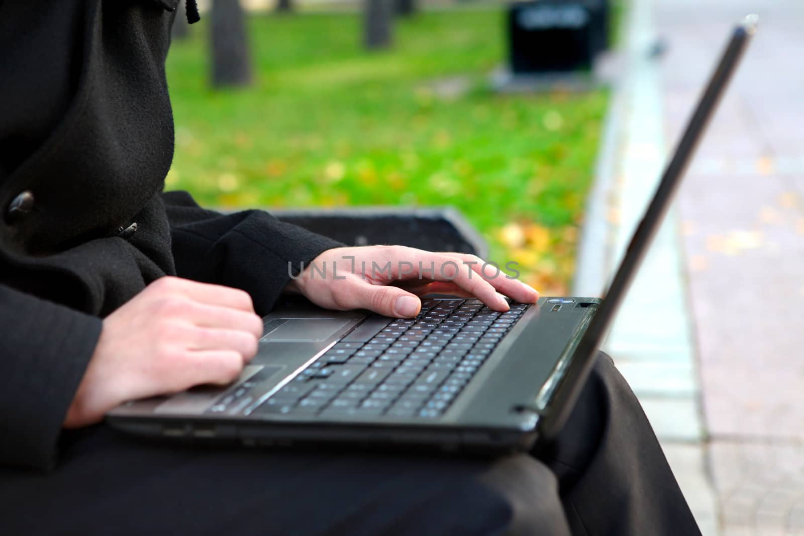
Along the camera's viewing axis, the laptop keyboard @ (397, 364) is 0.900 meters out.
Measured from the camera, the laptop @ (420, 358) is 0.908 meters away.
The camera is separated from the spot at (581, 421) by 0.898 meters.
From where the picture was taken, the spot at (101, 234) is about 0.989 meters away.
Measured from the camera, the spot at (303, 364) is 0.906 meters away.
From where the picture was taken, the spot at (283, 409) is about 0.836 meters away.
